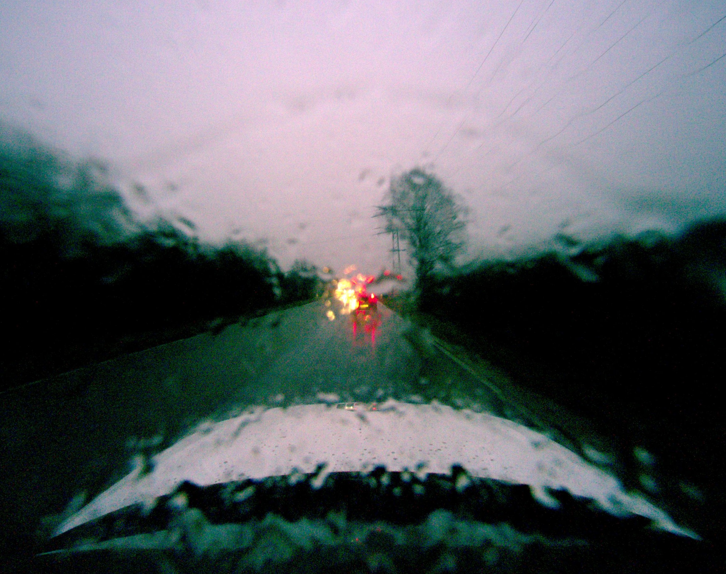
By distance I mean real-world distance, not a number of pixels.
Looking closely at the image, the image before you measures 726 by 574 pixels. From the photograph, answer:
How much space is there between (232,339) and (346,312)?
8845 mm

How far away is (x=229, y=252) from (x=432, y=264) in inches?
649

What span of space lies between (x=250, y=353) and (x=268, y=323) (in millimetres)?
6670

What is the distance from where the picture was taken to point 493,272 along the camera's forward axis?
1204 centimetres

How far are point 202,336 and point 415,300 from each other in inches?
755

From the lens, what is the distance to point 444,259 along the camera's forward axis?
2685 centimetres

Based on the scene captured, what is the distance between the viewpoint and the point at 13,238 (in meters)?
8.96

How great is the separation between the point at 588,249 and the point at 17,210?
54.8 ft

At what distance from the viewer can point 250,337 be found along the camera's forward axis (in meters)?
9.68

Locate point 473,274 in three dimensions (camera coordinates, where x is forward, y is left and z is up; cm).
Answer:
(1403, -510, 58)

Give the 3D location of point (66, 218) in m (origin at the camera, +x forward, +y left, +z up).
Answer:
(10.75, 10.77, 2.46)

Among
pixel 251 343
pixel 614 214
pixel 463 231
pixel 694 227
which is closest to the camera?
pixel 694 227

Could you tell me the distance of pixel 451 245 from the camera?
24.3 metres

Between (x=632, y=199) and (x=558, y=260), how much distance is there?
2.25 metres

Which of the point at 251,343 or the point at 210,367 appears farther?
the point at 251,343

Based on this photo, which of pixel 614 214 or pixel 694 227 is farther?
pixel 614 214

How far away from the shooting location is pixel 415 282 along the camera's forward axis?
26803mm

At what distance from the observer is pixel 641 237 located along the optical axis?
557 centimetres

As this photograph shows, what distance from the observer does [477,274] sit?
13.4 m

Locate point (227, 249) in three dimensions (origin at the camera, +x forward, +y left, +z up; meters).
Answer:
(22.96, 10.43, 2.82)

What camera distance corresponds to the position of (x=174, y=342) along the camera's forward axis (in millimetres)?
9078

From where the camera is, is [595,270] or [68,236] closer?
[595,270]

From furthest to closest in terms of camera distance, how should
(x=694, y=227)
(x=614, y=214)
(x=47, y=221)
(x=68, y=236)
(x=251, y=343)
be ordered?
1. (x=68, y=236)
2. (x=47, y=221)
3. (x=251, y=343)
4. (x=614, y=214)
5. (x=694, y=227)
